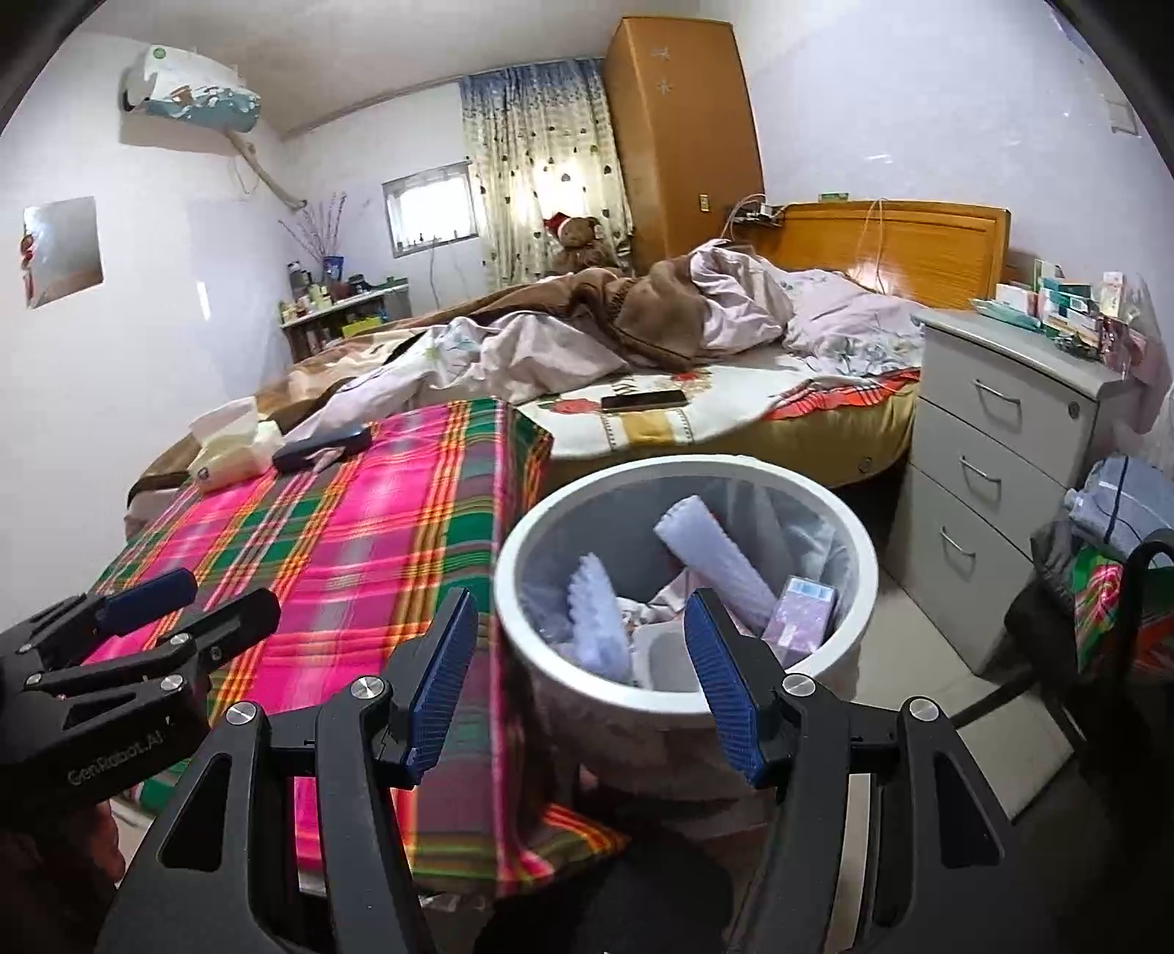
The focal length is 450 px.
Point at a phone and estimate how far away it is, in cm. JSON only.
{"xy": [650, 398], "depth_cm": 82.2}
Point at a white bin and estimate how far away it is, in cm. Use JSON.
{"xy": [650, 743], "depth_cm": 19.4}
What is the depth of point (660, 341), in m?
0.97
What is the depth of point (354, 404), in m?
0.73
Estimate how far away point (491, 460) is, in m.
0.44
